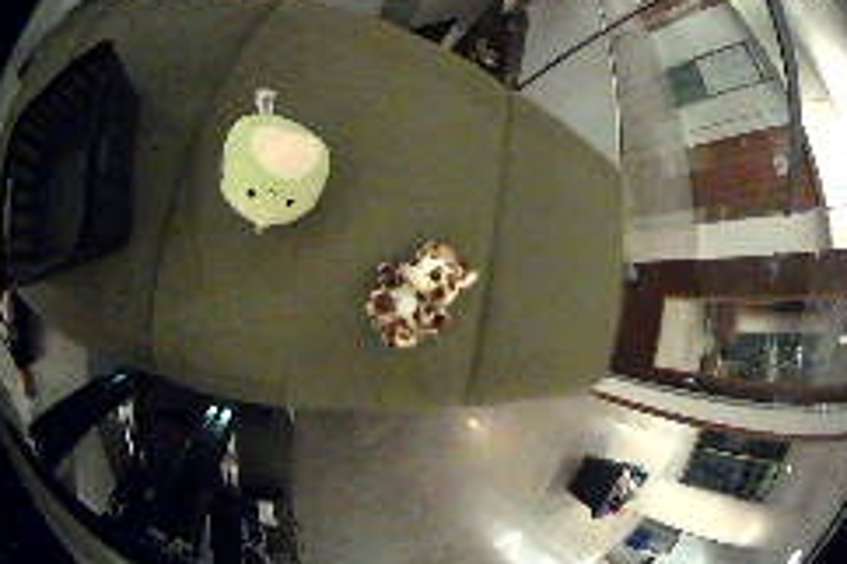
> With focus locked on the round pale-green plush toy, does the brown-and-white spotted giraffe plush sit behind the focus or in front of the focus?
Behind the focus
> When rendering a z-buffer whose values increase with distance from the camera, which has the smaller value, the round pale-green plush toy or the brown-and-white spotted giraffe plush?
The round pale-green plush toy
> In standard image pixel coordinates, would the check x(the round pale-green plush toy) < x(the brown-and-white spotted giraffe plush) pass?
Yes
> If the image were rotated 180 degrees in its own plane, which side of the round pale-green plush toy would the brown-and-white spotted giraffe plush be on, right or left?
Left
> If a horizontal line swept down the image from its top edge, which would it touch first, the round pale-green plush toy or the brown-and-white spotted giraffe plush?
The round pale-green plush toy
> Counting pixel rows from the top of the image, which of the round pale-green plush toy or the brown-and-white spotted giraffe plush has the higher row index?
The brown-and-white spotted giraffe plush
